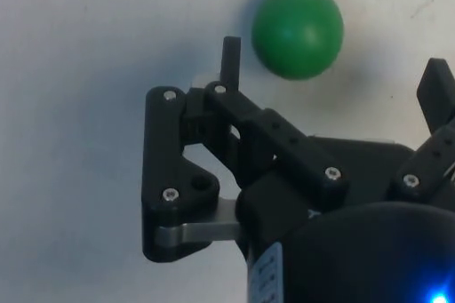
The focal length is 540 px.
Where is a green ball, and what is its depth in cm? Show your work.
Position in the image: (297, 34)
Endpoints: (251, 31), (343, 31)
Size in the image = 343 - 251 = 92 px
Physical size ≈ 4.1 cm
Distance = focal length · physical size / size in the image = 540 · 4.1 / 92 = 24.1 cm
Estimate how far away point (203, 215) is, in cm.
14.8
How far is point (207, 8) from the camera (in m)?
0.263
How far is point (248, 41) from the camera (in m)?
0.274
